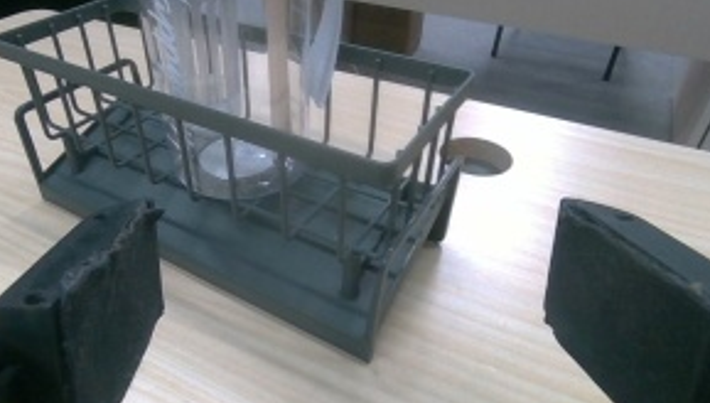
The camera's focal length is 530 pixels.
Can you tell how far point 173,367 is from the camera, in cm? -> 23.3 cm
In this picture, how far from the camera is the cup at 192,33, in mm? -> 208 mm
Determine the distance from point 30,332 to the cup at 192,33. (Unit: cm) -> 17.2 cm
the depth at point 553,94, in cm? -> 190.7 cm
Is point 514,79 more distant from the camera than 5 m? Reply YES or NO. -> NO
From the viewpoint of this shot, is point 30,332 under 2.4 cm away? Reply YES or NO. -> NO
